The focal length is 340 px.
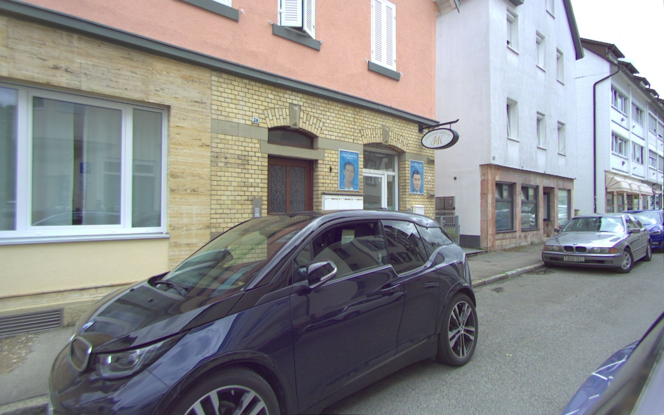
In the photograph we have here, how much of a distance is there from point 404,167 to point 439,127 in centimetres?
129

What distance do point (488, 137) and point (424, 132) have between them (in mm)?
3484

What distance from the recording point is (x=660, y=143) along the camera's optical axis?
92.8 feet

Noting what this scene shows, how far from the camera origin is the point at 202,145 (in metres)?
5.72

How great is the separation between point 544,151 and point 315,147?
456 inches

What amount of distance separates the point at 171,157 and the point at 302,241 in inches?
112

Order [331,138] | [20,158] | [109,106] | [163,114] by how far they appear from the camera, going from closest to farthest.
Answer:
[20,158] → [109,106] → [163,114] → [331,138]

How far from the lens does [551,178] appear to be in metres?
15.0

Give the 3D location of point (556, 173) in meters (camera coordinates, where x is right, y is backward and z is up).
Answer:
(10.22, -15.31, 1.27)

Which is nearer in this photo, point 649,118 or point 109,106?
point 109,106

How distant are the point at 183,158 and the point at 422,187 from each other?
6.22 metres

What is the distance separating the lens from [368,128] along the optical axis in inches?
319

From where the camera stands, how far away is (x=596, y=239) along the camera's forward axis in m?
8.55

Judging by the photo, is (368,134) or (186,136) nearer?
(186,136)

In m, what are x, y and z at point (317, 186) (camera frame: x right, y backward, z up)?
(-0.20, -7.27, 0.35)

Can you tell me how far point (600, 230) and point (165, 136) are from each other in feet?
34.2

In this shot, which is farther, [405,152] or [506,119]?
[506,119]

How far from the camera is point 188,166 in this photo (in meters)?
5.59

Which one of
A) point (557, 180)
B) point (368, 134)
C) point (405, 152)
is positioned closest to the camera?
point (368, 134)

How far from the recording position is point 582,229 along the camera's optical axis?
10608 millimetres

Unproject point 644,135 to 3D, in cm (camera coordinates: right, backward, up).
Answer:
(2298, -2486, 478)

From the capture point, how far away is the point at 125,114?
525 centimetres

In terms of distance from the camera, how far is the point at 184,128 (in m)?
5.55
